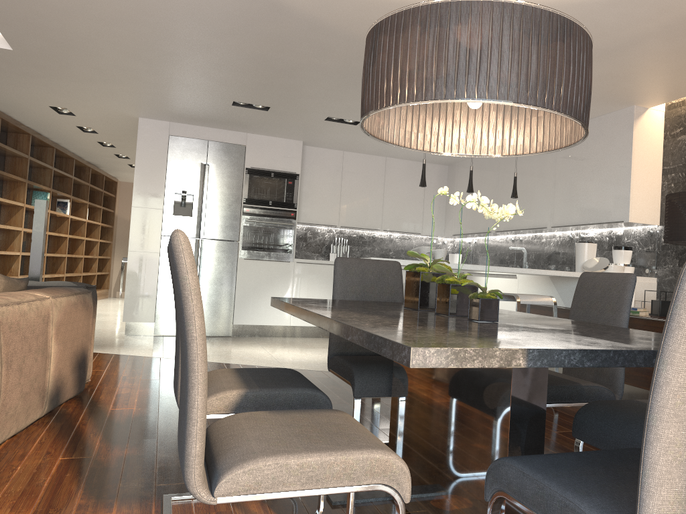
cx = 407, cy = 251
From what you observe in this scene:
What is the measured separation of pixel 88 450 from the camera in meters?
2.70

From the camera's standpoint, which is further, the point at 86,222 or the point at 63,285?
the point at 86,222

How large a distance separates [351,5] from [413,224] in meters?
4.91

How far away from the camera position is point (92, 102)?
625 centimetres

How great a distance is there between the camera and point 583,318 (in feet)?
9.15

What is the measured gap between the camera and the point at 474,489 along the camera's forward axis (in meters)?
1.77

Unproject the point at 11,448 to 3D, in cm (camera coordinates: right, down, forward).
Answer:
(-180, 89, 267)

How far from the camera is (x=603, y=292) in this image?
271cm

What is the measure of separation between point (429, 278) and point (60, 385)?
2322 millimetres

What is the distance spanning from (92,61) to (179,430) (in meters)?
4.62

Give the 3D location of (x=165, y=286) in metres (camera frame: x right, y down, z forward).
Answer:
(-2.82, 0.41, 6.87)

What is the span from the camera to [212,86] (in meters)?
5.41

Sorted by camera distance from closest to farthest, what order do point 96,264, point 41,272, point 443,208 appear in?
point 41,272, point 443,208, point 96,264

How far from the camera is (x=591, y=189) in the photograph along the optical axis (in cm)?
562

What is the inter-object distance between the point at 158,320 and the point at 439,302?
5.62 meters

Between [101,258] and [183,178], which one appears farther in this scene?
[101,258]

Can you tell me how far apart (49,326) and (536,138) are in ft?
8.59

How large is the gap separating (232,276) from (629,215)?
4.58 m

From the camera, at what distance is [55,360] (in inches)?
124

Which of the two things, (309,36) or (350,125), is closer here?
(309,36)

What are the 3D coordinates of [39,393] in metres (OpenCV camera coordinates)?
(-1.84, 0.71, 2.95)

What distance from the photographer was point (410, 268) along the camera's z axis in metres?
2.32

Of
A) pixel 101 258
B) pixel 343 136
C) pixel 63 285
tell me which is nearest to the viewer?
pixel 63 285
